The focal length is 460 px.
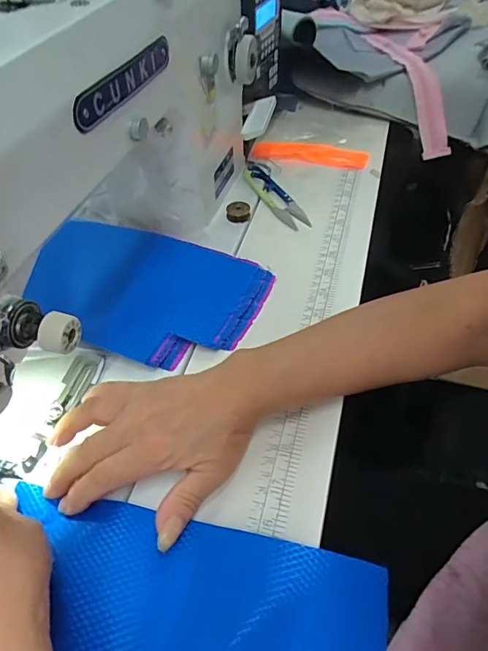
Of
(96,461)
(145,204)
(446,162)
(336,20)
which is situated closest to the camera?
(96,461)

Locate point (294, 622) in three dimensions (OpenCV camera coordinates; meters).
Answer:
(0.026, 0.152, 0.237)

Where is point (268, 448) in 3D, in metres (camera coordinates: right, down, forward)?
(0.017, 0.083, 0.313)

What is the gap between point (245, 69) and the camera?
424 millimetres

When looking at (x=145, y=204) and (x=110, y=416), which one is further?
(x=145, y=204)

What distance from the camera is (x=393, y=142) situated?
61.4 cm

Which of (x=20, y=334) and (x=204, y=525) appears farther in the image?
(x=204, y=525)

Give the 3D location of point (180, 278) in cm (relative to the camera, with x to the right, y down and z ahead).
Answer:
(-5.4, -4.0, 39.5)

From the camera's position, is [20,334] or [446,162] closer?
[20,334]

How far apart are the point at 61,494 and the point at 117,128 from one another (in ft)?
0.768

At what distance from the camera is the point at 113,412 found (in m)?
0.296

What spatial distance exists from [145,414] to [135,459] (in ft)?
0.094

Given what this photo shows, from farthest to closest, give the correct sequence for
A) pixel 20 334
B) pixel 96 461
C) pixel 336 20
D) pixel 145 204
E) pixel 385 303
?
pixel 336 20 → pixel 145 204 → pixel 385 303 → pixel 96 461 → pixel 20 334

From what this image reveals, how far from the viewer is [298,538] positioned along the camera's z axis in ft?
0.896

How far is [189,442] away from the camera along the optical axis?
27.9 centimetres

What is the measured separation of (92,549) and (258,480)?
10.6 cm

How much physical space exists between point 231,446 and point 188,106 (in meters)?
0.271

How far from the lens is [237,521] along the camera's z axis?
282 millimetres

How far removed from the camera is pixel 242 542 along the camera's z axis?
0.866ft

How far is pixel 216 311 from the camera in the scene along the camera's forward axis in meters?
0.388

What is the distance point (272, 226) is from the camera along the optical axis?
18.50 inches

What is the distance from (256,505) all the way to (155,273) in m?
0.204

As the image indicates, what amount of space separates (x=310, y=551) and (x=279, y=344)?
0.132 meters
